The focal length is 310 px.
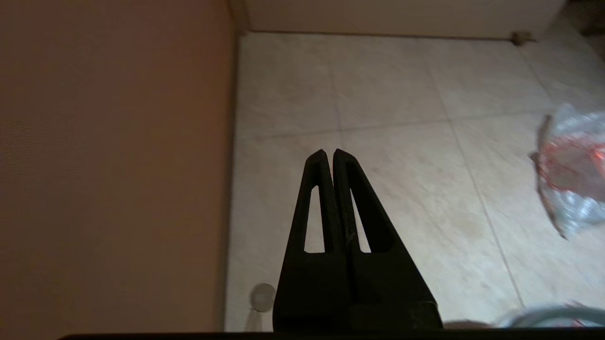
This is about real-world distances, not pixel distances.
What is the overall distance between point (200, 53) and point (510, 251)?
2.777 ft

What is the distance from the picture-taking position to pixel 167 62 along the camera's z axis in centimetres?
55.1

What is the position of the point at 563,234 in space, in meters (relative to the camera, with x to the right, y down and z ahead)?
(0.597, 0.138, 0.693)

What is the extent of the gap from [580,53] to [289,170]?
3.315 feet

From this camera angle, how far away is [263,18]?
1.077 metres

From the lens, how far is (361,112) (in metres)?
0.927

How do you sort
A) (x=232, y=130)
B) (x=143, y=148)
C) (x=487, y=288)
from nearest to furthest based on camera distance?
(x=143, y=148), (x=487, y=288), (x=232, y=130)

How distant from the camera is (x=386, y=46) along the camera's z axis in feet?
3.487

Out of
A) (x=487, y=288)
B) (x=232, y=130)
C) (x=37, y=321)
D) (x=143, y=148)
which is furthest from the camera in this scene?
(x=232, y=130)

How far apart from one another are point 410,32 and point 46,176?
1095mm

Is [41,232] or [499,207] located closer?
[41,232]

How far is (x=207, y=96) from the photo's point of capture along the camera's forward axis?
74.0 centimetres

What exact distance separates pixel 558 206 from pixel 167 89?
86.0 centimetres

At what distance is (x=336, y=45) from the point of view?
1087 mm

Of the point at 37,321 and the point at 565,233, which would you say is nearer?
the point at 37,321

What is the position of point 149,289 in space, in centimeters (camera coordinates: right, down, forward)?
(-20.2, 15.4, 40.8)

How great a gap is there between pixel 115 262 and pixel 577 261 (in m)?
0.875

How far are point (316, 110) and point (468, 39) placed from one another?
1.961 ft

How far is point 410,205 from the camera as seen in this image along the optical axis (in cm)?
76.4

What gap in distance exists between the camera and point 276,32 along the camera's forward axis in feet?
3.712

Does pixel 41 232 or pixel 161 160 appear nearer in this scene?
pixel 41 232

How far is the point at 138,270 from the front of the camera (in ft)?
1.282

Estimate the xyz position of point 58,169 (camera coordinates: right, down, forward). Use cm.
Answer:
(-22.8, -0.4, 28.9)
